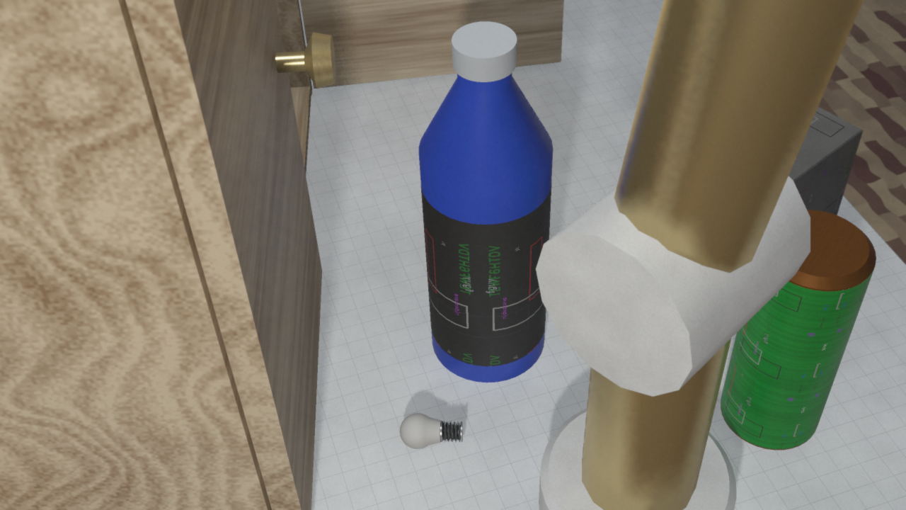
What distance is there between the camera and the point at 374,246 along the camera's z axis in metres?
0.69

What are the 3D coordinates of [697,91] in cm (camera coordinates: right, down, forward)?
(7.5, -5.0, 32.1)

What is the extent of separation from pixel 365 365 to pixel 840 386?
273 mm

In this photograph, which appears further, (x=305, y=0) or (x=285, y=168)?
(x=305, y=0)

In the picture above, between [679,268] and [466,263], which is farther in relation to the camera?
[466,263]

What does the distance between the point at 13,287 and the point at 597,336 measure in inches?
8.64

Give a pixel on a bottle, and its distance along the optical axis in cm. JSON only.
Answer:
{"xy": [485, 212], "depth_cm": 51.4}

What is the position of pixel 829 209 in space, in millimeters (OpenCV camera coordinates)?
(241, -29, 672)

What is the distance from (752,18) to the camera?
0.966 feet

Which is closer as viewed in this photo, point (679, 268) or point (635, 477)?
point (679, 268)

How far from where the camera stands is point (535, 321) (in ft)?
1.94

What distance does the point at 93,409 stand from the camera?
1.445 feet

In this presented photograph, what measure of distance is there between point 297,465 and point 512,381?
0.15 meters

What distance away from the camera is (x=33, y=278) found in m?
0.38

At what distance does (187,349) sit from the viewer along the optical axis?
41.7cm

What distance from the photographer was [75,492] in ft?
1.58

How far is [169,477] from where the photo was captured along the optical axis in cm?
47.9

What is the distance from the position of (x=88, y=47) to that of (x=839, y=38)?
0.22 meters
